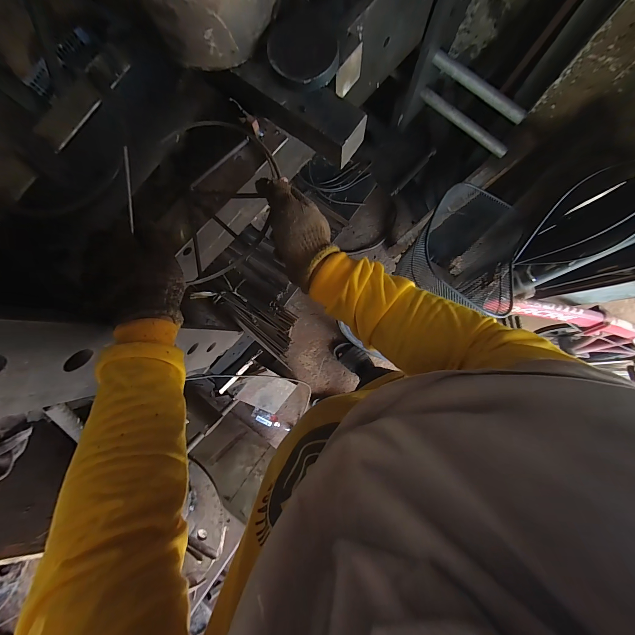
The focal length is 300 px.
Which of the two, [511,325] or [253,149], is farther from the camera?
[511,325]

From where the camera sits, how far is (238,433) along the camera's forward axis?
3.888ft

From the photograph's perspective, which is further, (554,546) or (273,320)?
(273,320)

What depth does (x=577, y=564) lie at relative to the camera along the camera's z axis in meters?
0.124

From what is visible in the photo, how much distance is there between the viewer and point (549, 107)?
0.717 meters

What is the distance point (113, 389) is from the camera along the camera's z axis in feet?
0.915

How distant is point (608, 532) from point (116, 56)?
0.667 m

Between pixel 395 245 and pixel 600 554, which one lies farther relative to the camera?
pixel 395 245

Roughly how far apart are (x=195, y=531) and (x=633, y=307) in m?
1.774

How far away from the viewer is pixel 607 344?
95.8 cm

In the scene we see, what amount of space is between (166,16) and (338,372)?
116.7cm

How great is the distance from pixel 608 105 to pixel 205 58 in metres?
0.824

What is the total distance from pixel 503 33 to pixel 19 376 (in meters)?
1.225

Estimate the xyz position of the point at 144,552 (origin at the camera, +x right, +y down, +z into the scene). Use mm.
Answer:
(-128, 174, 221)

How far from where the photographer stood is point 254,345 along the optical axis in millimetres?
1088

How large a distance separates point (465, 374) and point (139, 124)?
57.9cm

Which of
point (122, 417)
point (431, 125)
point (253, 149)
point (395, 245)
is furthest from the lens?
point (395, 245)

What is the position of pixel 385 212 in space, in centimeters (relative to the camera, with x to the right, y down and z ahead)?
(29.8, -46.1, 130.9)

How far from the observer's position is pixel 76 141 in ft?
1.363

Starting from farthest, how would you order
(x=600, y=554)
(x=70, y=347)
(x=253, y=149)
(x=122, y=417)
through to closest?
(x=253, y=149) > (x=70, y=347) > (x=122, y=417) > (x=600, y=554)

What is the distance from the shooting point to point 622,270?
1.889 feet

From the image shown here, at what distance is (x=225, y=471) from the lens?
914mm

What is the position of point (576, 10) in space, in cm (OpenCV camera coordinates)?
(52.0, -61.5, 59.8)
